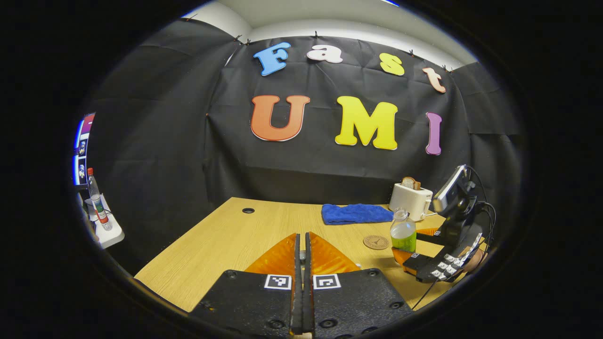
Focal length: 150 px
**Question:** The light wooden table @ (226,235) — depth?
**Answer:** About 14.6in

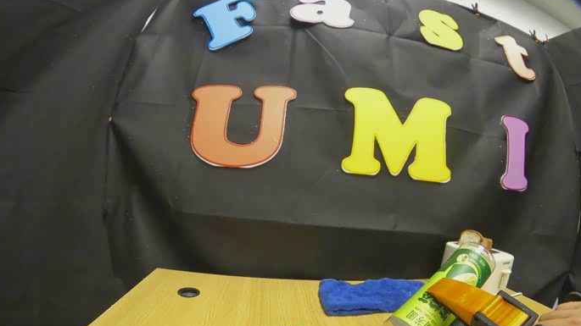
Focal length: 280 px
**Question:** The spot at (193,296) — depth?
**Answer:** About 19.2in

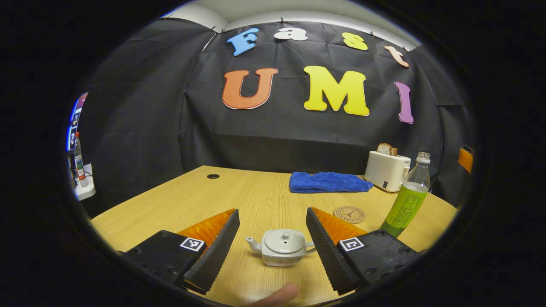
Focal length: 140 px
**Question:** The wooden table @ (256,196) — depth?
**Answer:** About 14.9in

